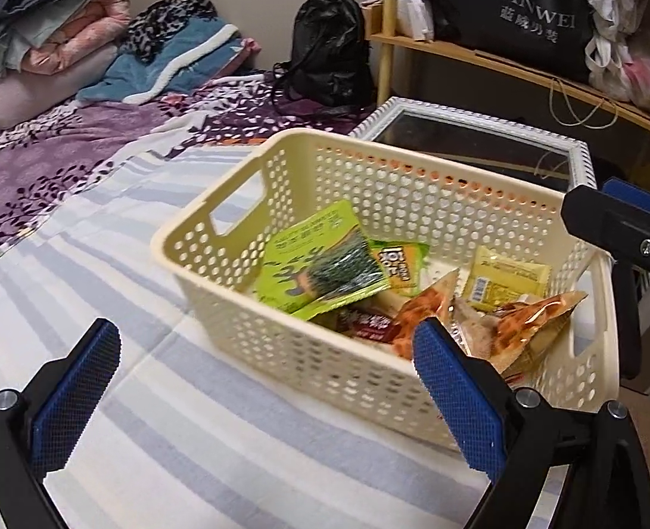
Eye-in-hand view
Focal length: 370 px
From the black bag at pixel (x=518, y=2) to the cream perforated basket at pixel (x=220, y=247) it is 670 mm.
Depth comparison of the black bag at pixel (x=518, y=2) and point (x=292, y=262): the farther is the black bag at pixel (x=518, y=2).
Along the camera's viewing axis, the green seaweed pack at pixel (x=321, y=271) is 224 mm out.
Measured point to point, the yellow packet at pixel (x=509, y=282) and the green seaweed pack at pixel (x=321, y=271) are 176 mm apart.
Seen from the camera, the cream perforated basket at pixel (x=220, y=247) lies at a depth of 271 mm.
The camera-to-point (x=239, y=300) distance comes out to 183 mm.
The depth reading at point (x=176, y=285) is 321 mm.
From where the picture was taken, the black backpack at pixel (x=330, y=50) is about 756 mm away.
